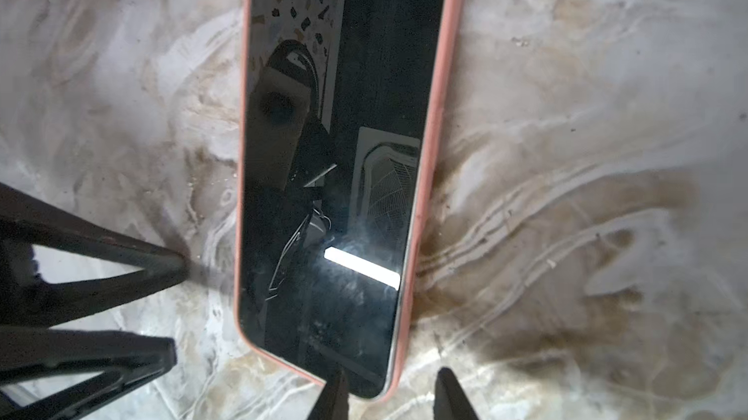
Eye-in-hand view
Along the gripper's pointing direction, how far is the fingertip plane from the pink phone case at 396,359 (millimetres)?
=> 21 millimetres
